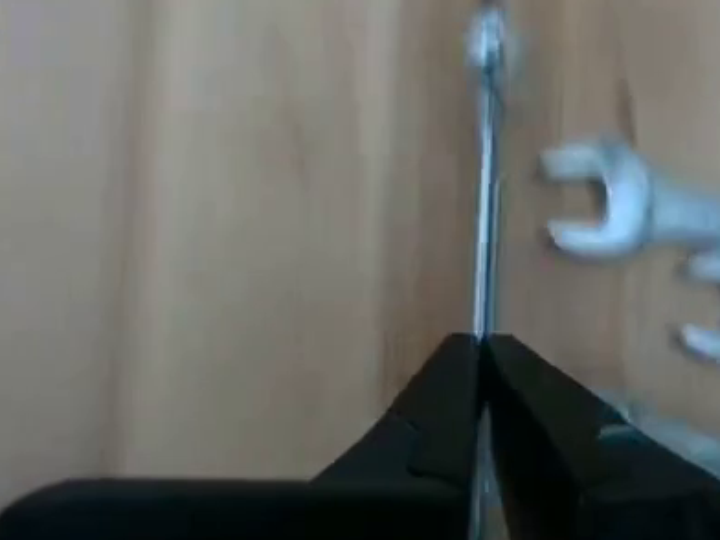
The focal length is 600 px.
Query: Checking: how far is the point at (702,432) from my camera right now?
Result: 121 millimetres
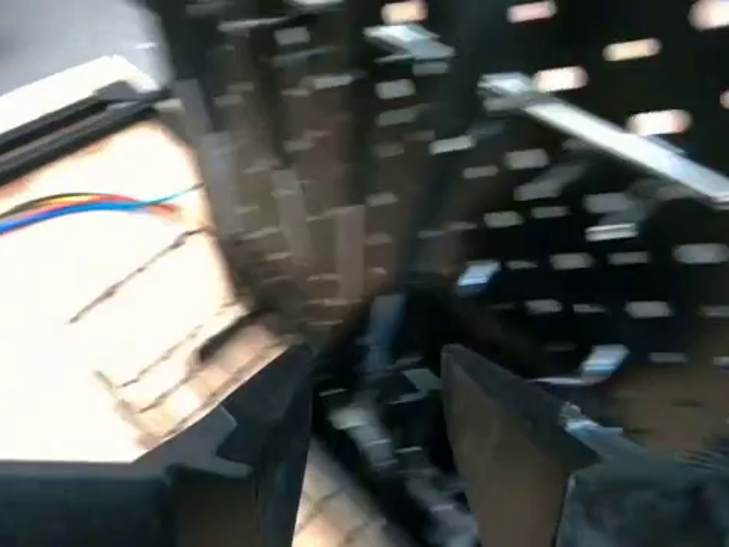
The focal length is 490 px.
Query: Checking: how far is the point at (228,116) from my camera right now?
Result: 243 millimetres
